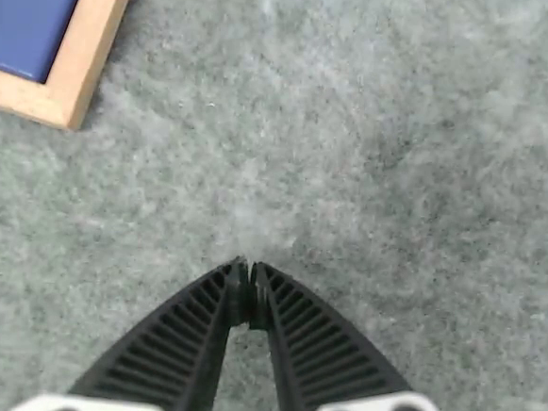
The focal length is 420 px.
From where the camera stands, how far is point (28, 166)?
130 millimetres

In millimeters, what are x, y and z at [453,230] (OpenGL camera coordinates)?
(62, -9, -145)

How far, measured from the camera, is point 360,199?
0.467 ft

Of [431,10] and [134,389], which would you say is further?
[431,10]

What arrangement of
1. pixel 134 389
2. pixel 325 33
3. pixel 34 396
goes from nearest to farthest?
pixel 134 389
pixel 34 396
pixel 325 33

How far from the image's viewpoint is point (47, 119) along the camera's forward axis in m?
0.12

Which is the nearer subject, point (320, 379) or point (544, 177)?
point (320, 379)

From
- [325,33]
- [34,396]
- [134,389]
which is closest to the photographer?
[134,389]

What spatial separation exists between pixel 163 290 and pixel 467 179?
10.8 cm

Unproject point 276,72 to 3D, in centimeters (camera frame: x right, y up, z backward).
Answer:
(0.1, 4.5, -14.3)

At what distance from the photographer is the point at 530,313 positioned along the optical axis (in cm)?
14.6

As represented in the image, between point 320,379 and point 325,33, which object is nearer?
point 320,379

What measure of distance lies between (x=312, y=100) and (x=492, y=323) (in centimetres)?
9.7

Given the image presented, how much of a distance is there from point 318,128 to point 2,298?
4.31 inches

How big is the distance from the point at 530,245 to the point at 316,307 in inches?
3.58

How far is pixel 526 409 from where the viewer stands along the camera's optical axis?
0.466ft

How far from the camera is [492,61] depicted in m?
0.15

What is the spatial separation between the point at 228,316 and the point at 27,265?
6.3cm

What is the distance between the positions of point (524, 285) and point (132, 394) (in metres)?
0.13

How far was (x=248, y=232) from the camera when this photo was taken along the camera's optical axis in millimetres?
137

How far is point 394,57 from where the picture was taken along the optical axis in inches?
5.83

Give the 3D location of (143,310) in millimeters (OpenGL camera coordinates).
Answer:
(-40, -32, -131)

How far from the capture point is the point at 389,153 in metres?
0.14
